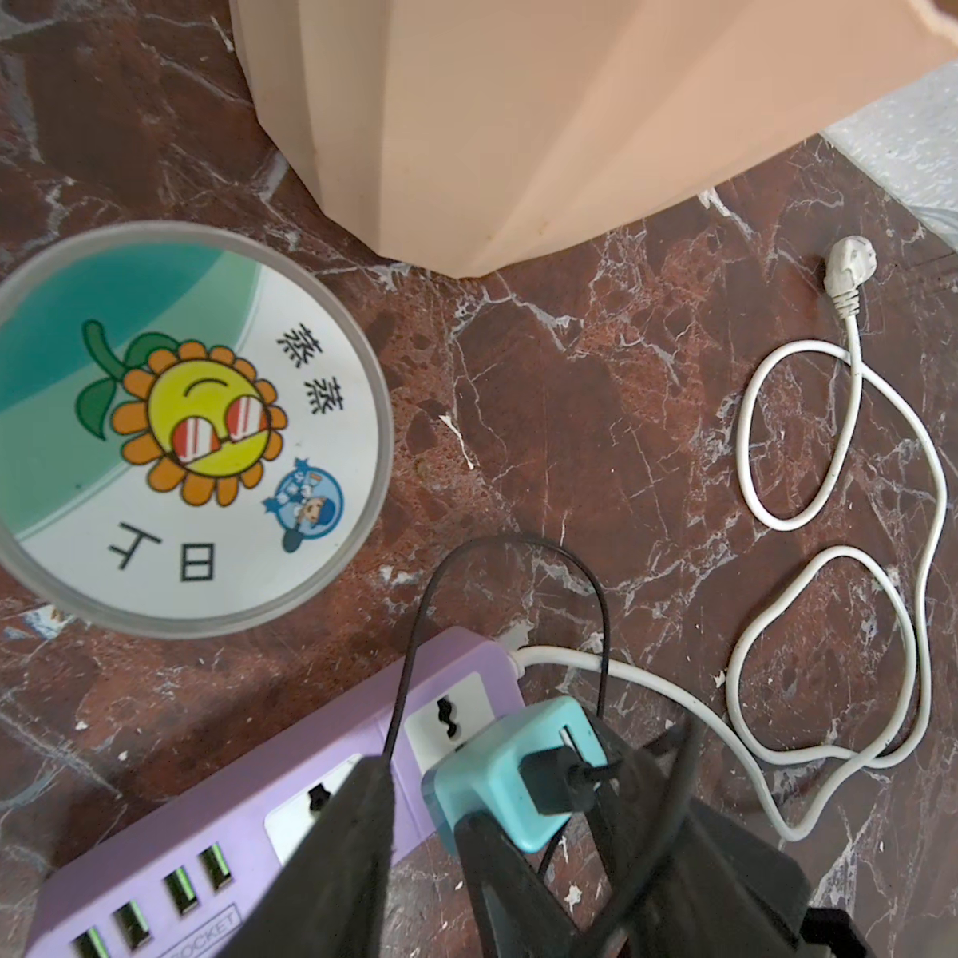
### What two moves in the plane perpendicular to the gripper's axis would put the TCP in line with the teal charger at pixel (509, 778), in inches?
right 0.1 in / down 1.8 in

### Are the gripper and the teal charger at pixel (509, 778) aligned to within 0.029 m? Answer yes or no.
no

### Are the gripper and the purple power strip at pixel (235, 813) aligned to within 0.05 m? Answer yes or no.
no

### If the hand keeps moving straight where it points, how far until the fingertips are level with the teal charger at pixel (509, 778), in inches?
1.3 in

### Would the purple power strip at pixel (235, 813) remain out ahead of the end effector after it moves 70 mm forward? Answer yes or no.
no

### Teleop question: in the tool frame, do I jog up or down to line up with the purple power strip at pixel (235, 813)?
down

